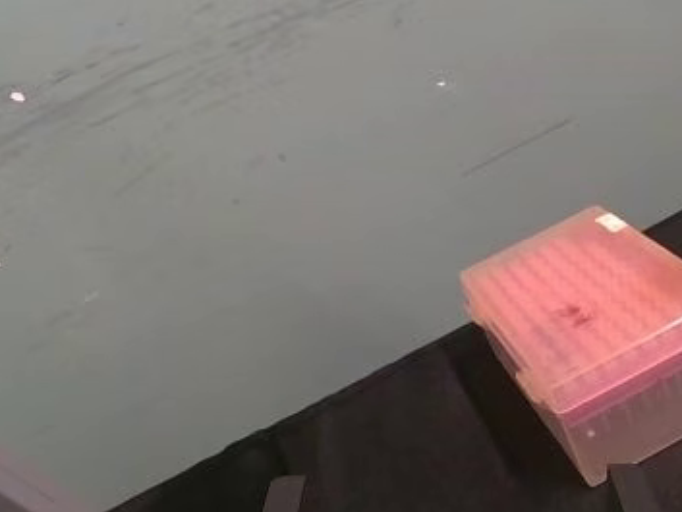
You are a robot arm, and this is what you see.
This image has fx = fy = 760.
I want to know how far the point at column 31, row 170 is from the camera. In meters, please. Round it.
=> 0.65 m.
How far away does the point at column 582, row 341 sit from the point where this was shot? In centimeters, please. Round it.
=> Looks like 30 cm.
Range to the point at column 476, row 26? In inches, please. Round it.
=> It's 26 in away.
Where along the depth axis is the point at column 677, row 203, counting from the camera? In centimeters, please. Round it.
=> 78 cm, roughly.
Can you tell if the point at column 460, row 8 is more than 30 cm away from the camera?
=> Yes.
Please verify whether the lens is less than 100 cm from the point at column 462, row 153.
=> Yes.
